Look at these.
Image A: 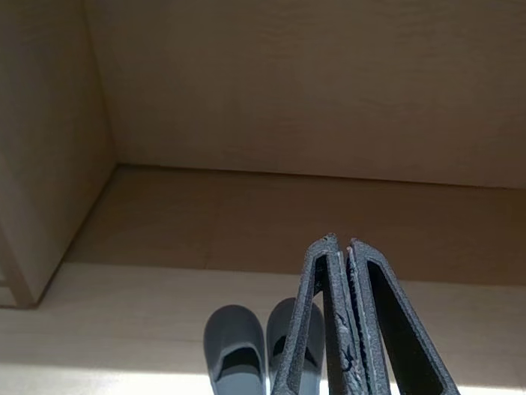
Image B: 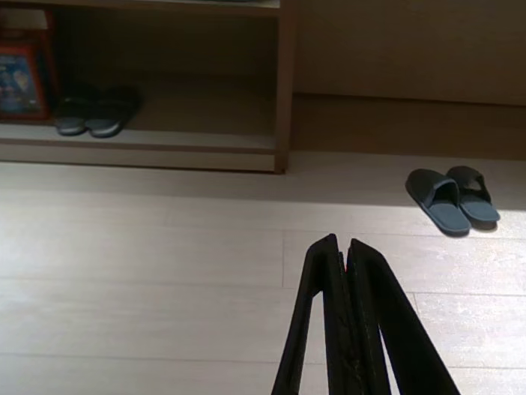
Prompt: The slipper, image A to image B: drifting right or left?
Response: right

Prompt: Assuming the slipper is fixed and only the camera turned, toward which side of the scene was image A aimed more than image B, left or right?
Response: right

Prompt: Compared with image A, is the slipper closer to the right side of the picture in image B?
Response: yes

